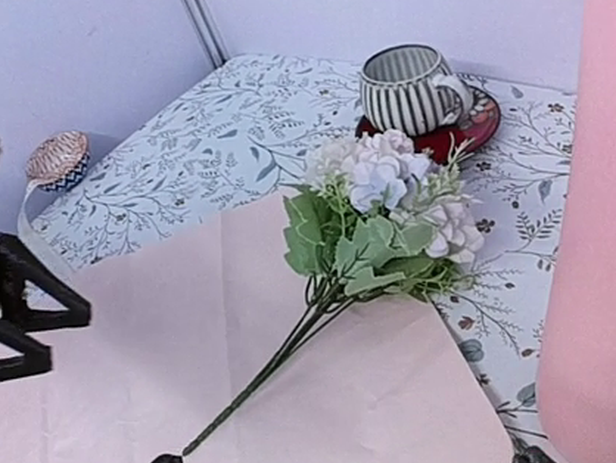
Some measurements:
Can you tell how far the sprig at (x=380, y=204) is from the camera?
Answer: 32.9 cm from the camera.
Does the point at (x=469, y=34) appear closer to the camera than the point at (x=364, y=305) in this picture?
Answer: no
What's the z-distance of the point at (x=218, y=298) from the camera?
Answer: I'd estimate 45.2 cm.
